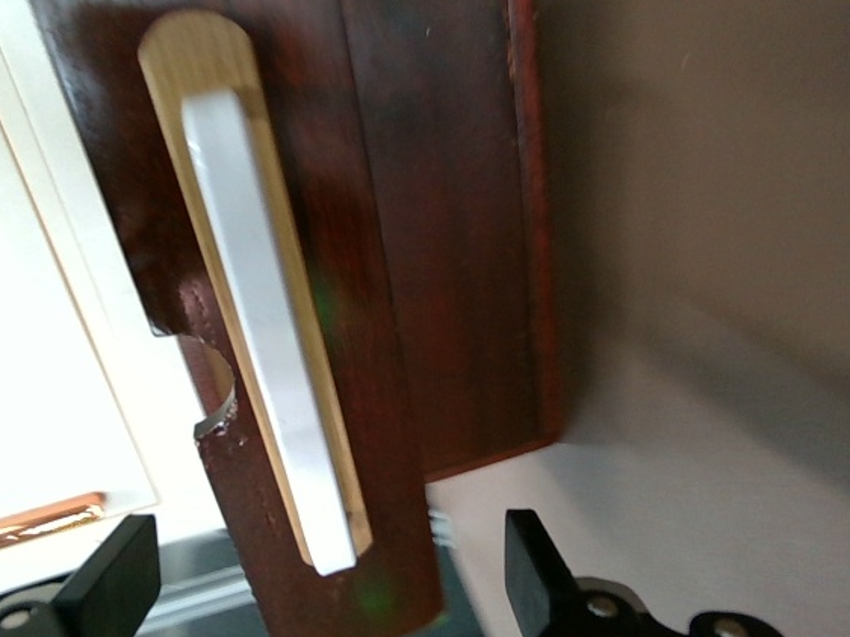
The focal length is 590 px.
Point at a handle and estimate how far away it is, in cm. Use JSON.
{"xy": [195, 53], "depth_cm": 15.6}
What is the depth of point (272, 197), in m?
0.154
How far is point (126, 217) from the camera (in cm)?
17.4
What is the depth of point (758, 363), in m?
0.197
